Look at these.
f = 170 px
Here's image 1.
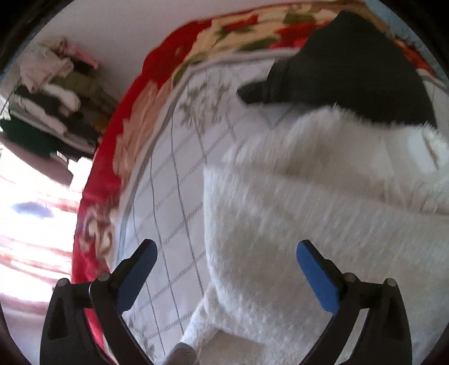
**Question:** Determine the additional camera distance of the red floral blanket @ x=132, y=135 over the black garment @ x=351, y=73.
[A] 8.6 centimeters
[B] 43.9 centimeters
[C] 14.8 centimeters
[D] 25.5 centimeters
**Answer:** [D]

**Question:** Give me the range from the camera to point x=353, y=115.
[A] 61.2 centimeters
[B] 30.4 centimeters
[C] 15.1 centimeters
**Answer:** [C]

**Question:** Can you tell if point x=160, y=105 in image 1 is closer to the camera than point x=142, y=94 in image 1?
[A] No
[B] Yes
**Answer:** [B]

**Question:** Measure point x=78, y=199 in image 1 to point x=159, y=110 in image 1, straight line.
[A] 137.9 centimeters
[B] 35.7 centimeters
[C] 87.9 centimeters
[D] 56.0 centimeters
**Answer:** [A]

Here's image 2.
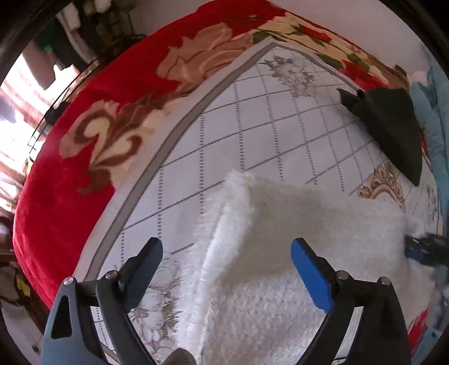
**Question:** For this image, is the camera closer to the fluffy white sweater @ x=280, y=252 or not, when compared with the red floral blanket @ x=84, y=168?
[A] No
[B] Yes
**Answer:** [B]

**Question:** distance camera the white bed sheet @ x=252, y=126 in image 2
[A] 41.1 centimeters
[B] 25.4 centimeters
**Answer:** [B]

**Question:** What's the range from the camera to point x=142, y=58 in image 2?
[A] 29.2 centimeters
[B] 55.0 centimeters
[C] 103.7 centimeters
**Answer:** [A]

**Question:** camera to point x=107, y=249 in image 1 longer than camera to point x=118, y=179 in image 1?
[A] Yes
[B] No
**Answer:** [B]

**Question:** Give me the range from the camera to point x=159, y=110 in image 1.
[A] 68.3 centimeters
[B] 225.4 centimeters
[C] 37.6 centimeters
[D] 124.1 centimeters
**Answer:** [C]

